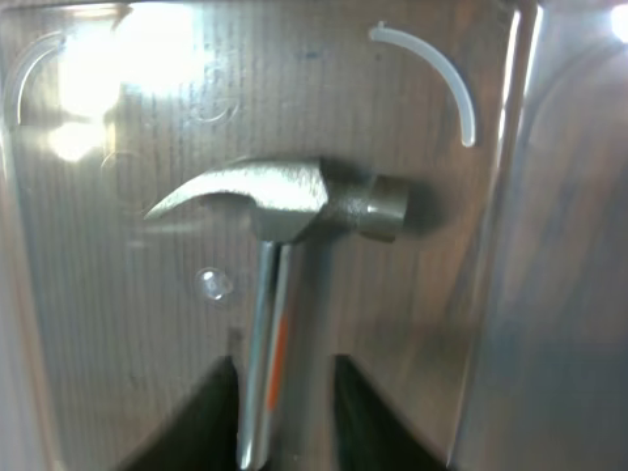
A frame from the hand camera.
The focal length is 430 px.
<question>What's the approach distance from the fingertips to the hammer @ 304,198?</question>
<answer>Approximately 3.3 cm.</answer>
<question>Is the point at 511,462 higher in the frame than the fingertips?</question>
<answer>No.</answer>
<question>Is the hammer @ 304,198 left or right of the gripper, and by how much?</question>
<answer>0.5 cm right, roughly.</answer>
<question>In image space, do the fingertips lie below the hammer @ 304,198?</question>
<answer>Yes.</answer>
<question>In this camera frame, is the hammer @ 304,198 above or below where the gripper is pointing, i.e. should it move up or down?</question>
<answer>In the picture, up.</answer>
